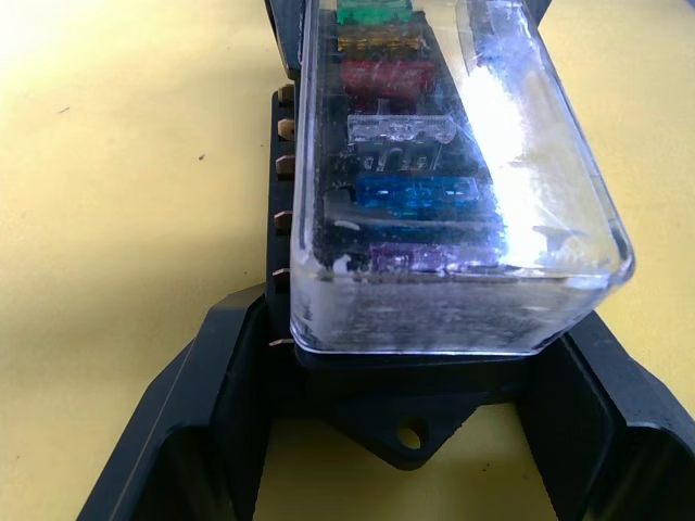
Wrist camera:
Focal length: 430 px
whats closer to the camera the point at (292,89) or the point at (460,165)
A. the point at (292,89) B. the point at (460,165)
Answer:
B. the point at (460,165)
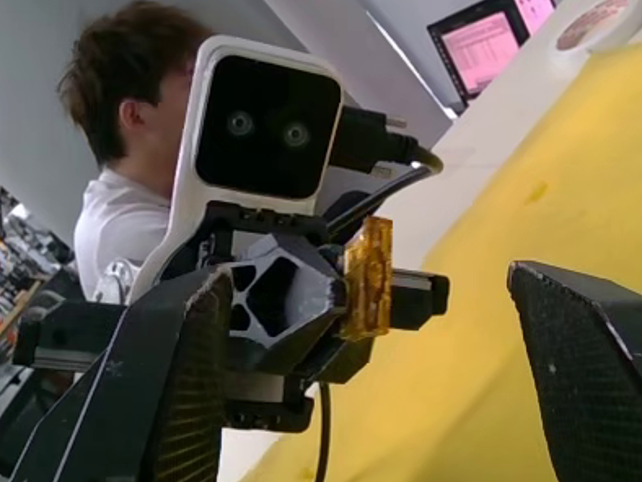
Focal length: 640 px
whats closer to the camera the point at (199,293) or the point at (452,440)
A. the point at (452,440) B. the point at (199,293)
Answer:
B. the point at (199,293)
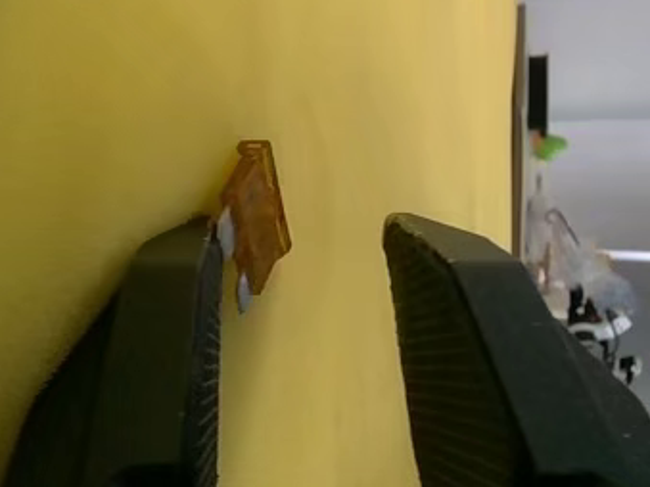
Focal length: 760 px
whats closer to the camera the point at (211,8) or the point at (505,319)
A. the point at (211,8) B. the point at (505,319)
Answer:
B. the point at (505,319)
